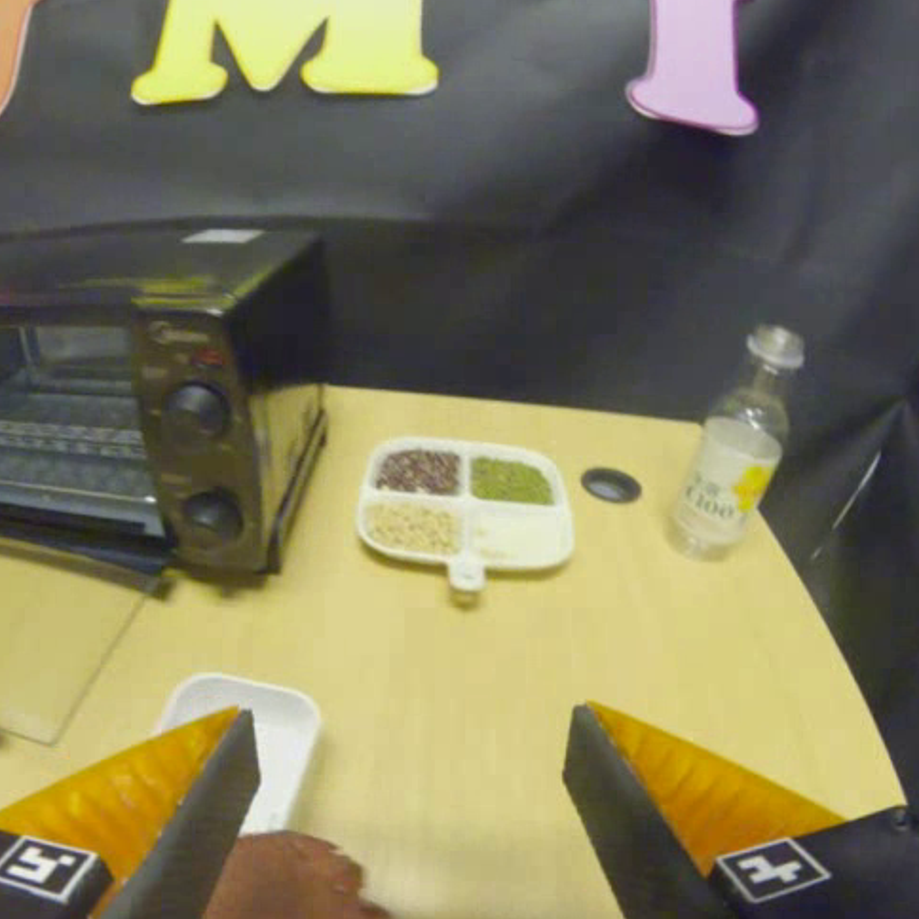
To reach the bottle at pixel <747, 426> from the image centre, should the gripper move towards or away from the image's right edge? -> towards
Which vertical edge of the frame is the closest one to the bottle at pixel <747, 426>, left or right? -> right
